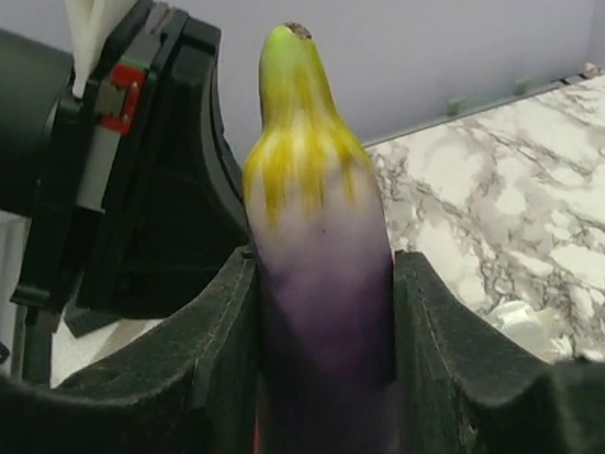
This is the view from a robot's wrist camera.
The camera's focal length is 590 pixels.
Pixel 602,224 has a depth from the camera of 530 millimeters.
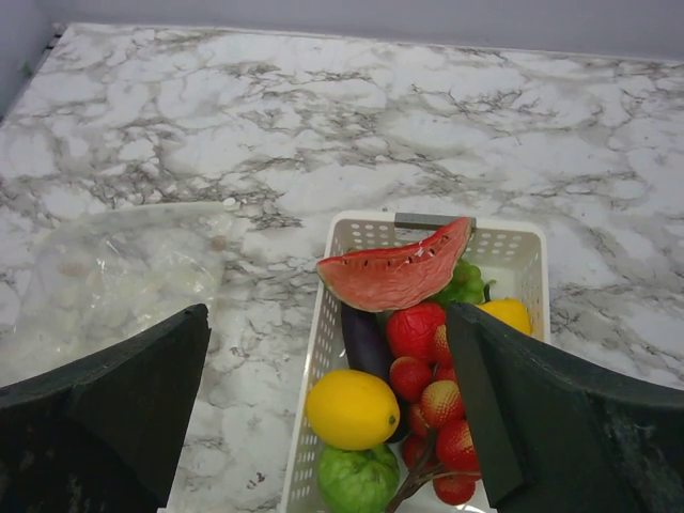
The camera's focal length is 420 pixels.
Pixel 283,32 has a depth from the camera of 673 millimeters.
